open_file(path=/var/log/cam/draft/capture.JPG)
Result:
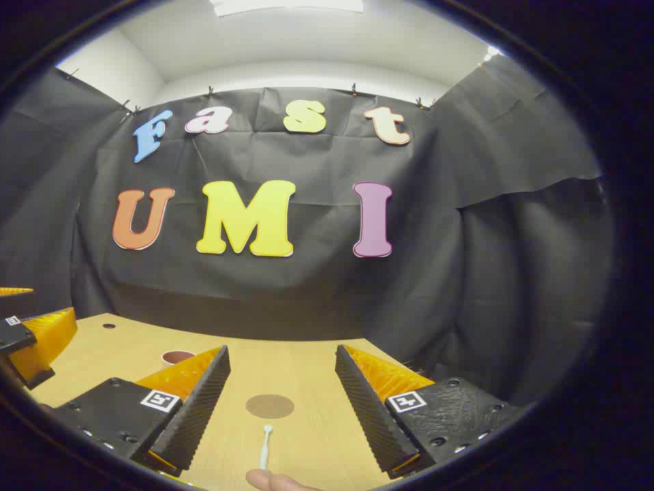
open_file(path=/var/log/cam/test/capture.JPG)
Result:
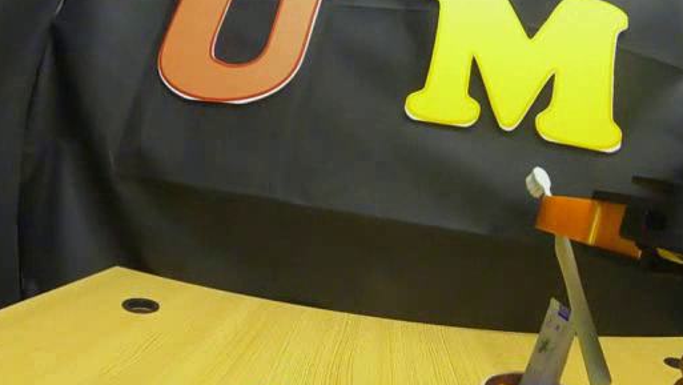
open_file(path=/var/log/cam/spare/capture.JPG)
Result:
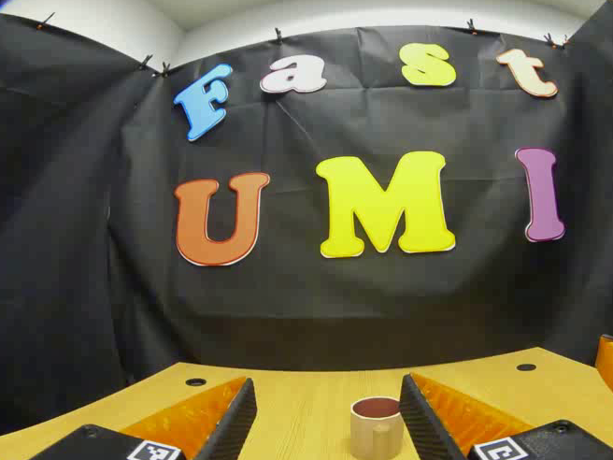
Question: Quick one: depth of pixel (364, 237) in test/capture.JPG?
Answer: Approximately 61.8cm.

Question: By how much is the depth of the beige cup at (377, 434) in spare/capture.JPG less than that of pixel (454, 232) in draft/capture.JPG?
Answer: 55.4cm.

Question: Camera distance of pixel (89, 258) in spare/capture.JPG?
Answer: Approximately 69.5cm.

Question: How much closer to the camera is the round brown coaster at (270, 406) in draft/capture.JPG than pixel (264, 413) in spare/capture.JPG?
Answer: 14.2cm.

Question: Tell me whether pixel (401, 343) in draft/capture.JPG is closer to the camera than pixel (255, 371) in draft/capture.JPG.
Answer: No.

